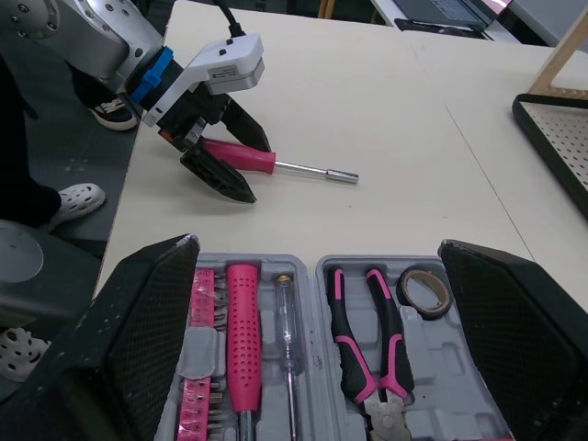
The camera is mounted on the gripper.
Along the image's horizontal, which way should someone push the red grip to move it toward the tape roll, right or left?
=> Right.
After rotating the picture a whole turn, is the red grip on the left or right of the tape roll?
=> Left.
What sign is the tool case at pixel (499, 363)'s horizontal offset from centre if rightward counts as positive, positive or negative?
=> Positive.
